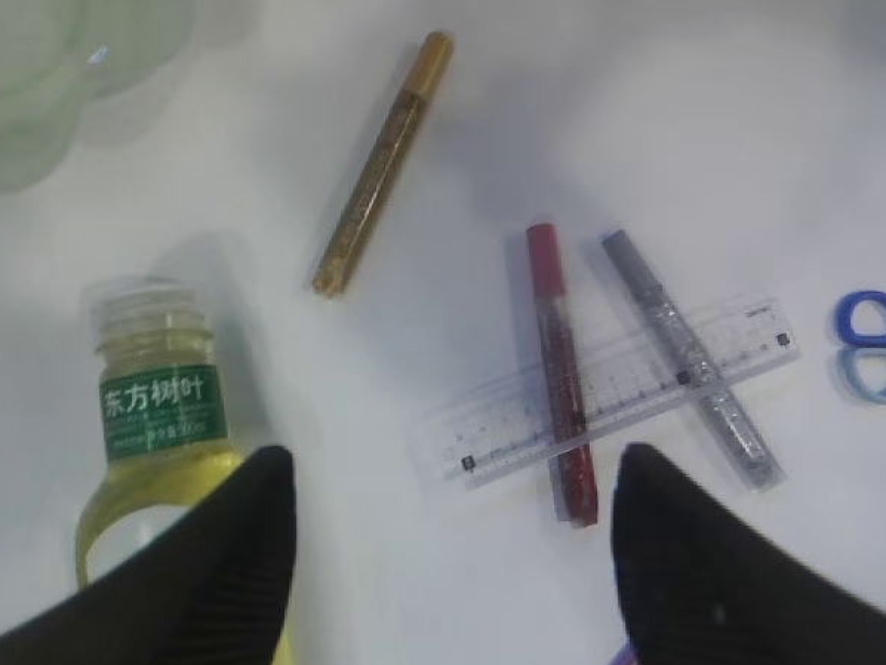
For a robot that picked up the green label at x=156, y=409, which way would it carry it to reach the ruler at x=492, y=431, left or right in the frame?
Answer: Right.
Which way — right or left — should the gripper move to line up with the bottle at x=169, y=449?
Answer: Left.
